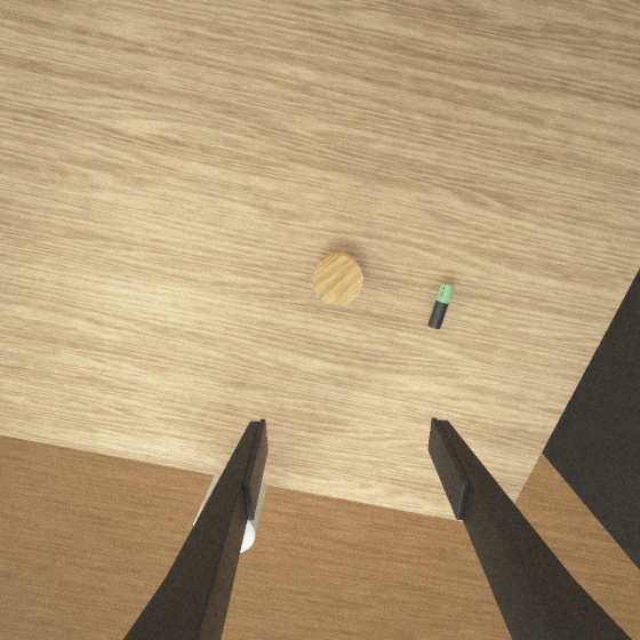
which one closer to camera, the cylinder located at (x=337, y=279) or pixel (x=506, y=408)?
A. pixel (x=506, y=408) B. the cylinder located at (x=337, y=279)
B
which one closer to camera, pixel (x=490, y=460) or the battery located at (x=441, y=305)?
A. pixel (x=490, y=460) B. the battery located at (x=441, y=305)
B
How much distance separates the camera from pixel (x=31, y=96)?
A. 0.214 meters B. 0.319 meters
B
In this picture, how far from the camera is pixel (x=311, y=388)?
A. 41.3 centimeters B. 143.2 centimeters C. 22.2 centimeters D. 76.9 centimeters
A
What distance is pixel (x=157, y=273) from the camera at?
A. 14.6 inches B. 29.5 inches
A
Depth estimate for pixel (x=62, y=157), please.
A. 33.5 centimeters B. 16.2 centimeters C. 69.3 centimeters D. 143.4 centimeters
A
